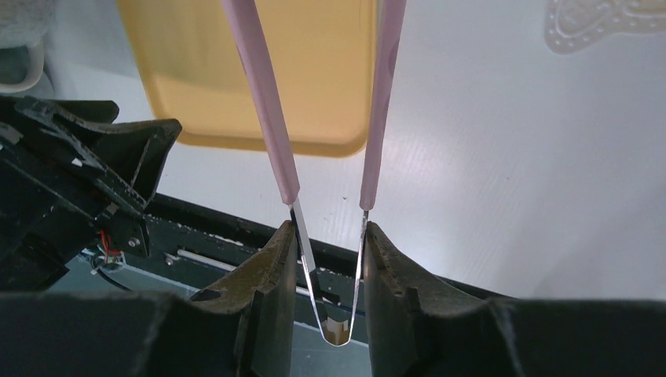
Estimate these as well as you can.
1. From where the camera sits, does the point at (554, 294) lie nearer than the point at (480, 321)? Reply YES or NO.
NO
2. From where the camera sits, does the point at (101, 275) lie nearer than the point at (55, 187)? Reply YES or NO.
NO
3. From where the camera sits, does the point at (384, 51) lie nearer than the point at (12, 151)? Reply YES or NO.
YES
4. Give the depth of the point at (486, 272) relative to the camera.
36.3 cm
